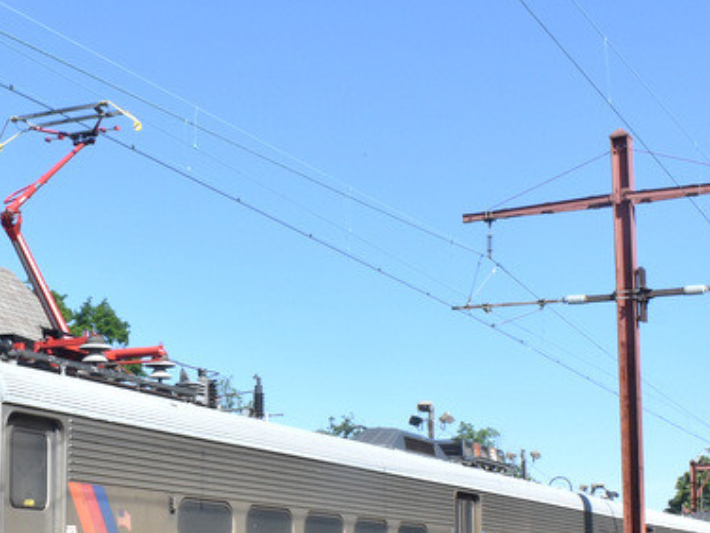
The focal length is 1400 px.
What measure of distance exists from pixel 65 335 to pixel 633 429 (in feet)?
37.2

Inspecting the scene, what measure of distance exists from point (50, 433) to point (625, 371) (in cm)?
1406

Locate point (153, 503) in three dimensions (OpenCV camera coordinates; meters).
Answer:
(-1.80, 2.14, 12.50)

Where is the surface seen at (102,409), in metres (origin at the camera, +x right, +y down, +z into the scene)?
(-2.17, 1.23, 11.97)

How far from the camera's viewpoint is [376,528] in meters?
16.8

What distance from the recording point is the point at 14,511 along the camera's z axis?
10.7 metres

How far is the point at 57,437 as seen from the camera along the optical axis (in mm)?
11352

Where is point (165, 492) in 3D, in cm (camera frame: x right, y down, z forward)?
(-172, 206, 1269)

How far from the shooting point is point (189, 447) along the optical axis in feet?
43.3

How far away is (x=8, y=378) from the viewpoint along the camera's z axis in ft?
36.0

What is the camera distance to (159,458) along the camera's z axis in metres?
12.7

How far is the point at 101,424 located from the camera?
11.9 m

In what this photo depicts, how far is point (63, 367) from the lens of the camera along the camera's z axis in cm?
1255

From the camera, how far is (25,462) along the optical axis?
11.0 meters
